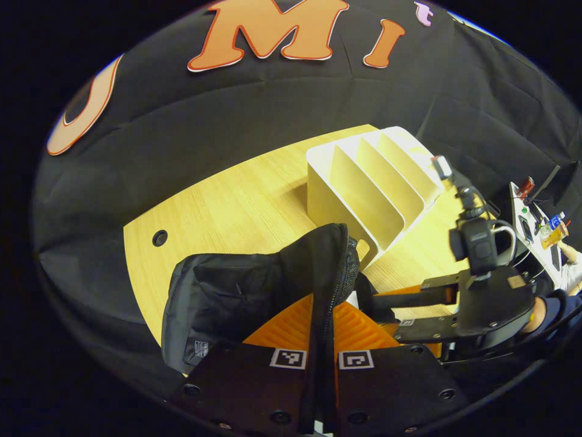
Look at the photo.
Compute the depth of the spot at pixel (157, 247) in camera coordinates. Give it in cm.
about 44.1 cm
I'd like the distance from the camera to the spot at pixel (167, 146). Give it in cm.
about 39.4 cm
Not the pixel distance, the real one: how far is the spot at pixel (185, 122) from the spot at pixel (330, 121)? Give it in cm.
about 50.9 cm
